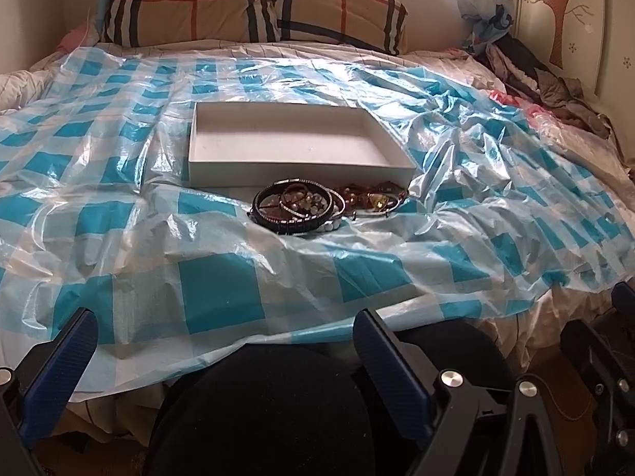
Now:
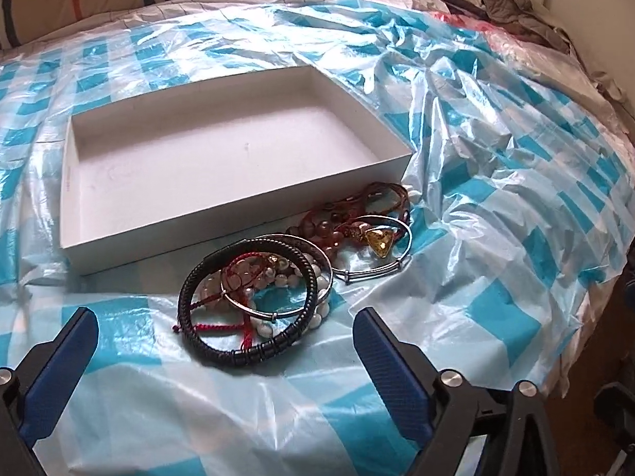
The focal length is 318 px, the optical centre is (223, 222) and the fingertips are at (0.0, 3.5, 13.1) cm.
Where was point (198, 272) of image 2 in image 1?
[267, 190]
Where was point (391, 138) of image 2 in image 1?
[406, 160]
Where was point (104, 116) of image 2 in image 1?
[218, 109]
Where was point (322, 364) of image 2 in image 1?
[330, 240]
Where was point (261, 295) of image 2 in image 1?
[301, 208]
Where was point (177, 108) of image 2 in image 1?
[268, 118]
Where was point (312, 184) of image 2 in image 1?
[345, 168]
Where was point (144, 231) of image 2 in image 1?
[239, 165]
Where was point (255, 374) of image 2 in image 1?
[290, 235]
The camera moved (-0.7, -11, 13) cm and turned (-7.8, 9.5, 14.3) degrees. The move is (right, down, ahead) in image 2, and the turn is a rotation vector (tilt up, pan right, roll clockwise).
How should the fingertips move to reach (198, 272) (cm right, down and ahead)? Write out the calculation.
In image 1: (267, 190)
Lens distortion: small
Corrected for the turn = (267, 190) rotated by (7.8, -9.5, -14.3) degrees = (200, 143)
Parallax in y = 143 - 272 = -129 px
Pixels from centre = 143 - 222 = -79 px
Depth = (focal length × move down - pixels from centre × move ahead) / parallax = (318 × (-11) - (-79) × 13) / (-129) = (-3498 - (-1027)) / (-129) = -2471 / (-129) = 19.2 cm
Right of the camera = (x - centre x) × depth / focal length = (198 - 223) × 19.2 / 318 = -1.5 cm
Down from the camera = (y - centre y) × depth / focal length = (272 - 222) × 19.2 / 318 = 3.0 cm
From the fingertips = (right, down, depth) - fingertips = (-1.5, 3.0, 19.2) - (0.0, 3.5, 13.1) = (-1.5, -0.5, 6.1) cm
Would closing now pinch that exact spot? no
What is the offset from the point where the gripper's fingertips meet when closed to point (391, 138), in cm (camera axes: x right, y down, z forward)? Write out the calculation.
In image 1: (406, 160)
Lens distortion: too large to triangulate
Depth by eye ≈ 25.8 cm
Right of the camera ≈ 15.6 cm
Down from the camera ≈ -7.8 cm
From the fingertips = (right, down, depth) - fingertips = (15.6, -7.8, 25.8) - (0.0, 3.5, 13.1) = (15.6, -11.3, 12.7) cm
Would closing now pinch that exact spot? no
